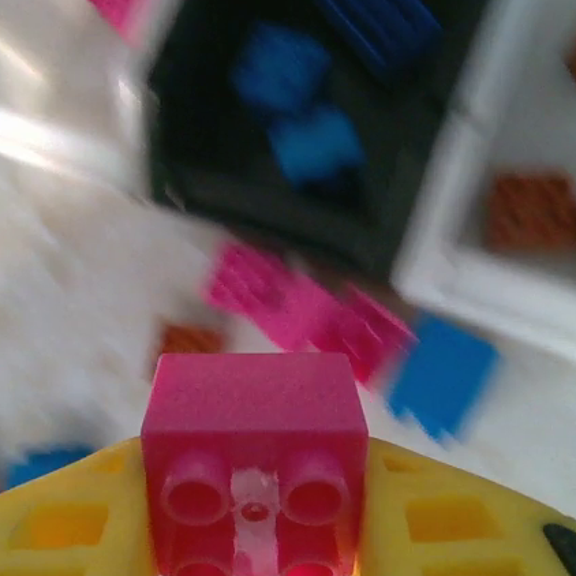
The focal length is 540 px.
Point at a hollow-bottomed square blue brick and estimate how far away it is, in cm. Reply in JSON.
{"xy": [280, 73], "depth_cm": 23.9}
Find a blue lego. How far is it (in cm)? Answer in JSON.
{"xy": [444, 377], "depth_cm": 20.8}
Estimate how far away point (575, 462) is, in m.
0.22
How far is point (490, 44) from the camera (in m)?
0.18
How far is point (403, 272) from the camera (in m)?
0.21
